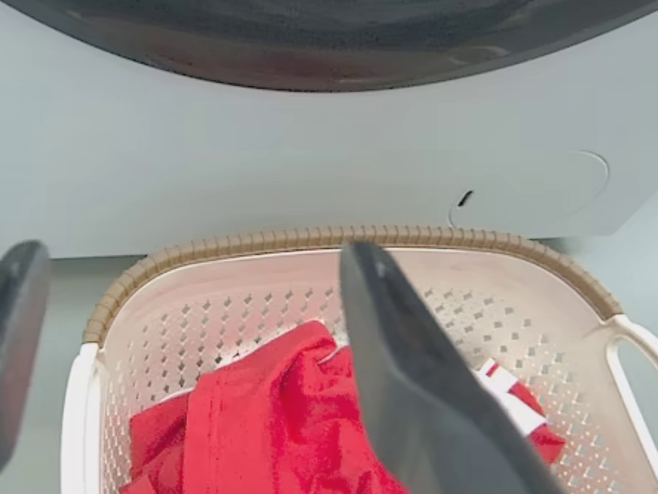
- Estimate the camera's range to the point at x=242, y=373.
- 42.7 cm
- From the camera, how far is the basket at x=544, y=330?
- 46.3 cm
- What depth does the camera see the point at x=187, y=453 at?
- 38.5 cm
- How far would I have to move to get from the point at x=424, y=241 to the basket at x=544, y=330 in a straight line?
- 9.9 cm
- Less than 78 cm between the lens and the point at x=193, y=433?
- yes
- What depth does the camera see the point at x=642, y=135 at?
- 52.5 cm
